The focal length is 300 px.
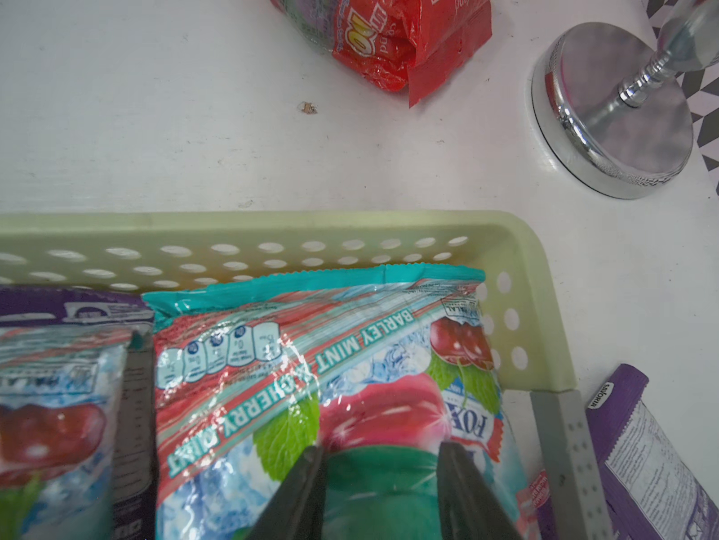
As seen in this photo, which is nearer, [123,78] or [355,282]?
[355,282]

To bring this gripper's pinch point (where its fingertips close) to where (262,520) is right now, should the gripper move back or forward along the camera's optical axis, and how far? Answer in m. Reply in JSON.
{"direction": "back", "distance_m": 0.034}

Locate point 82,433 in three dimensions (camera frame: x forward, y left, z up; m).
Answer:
(0.093, 0.087, -0.048)

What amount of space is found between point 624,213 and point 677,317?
92 millimetres

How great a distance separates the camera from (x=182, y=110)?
19.6cm

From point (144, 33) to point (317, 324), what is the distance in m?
0.223

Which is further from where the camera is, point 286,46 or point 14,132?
point 286,46

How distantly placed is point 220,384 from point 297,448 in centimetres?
3.5

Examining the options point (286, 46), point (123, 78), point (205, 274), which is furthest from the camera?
point (286, 46)

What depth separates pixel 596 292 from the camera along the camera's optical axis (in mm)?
239

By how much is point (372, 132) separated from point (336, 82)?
0.045m

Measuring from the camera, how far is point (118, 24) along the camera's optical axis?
7.95 inches

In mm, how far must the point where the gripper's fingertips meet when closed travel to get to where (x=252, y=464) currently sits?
38

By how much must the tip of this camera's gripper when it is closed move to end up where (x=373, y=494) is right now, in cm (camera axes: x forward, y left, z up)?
(0.1, -0.3, -1.2)

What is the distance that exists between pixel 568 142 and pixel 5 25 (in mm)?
382

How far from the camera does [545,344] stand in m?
0.106

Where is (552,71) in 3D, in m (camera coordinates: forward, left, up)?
(0.248, -0.156, 0.149)

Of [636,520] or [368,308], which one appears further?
[636,520]

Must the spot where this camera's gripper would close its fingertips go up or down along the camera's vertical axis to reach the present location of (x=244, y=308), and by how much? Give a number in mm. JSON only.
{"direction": "up", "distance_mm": 39}

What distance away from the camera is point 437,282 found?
5.26 inches

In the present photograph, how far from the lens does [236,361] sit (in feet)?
0.362

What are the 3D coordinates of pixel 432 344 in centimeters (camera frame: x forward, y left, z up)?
(11.7, -2.9, -2.7)

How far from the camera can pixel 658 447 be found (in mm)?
185

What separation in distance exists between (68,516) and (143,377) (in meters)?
0.039

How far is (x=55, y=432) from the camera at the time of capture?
0.297 feet

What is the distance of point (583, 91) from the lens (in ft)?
0.802

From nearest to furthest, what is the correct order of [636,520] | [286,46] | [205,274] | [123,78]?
[205,274] → [636,520] → [123,78] → [286,46]
